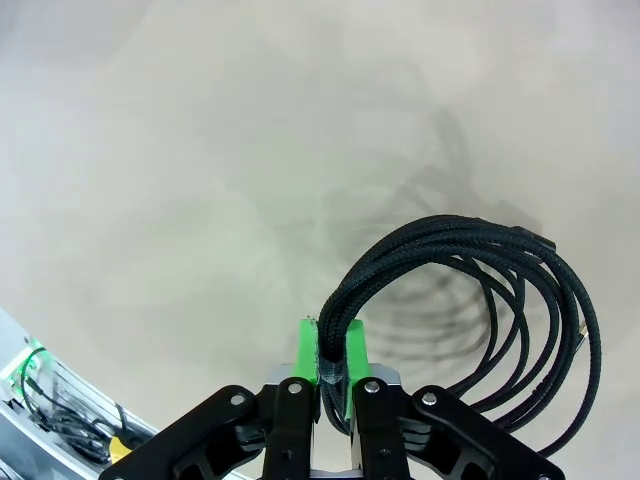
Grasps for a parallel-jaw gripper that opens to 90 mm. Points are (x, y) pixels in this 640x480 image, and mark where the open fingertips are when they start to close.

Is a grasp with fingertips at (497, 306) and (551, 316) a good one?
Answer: No

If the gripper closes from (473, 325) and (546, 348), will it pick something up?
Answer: Yes

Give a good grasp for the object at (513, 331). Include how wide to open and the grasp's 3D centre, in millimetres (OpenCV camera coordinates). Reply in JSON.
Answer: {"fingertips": [[481, 314], [536, 354]], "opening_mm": 59, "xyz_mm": [122, 57, 206]}

